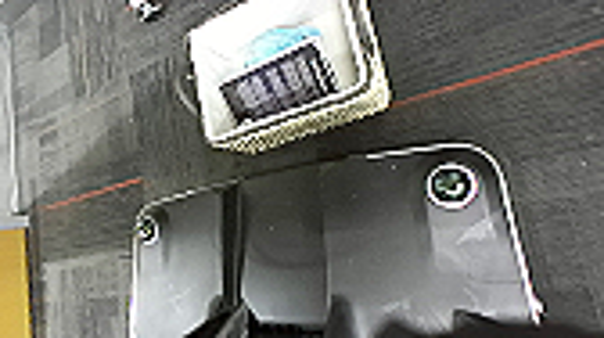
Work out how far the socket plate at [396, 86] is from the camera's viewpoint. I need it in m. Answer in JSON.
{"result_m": null}
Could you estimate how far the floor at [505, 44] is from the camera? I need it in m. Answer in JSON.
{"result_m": 0.593}
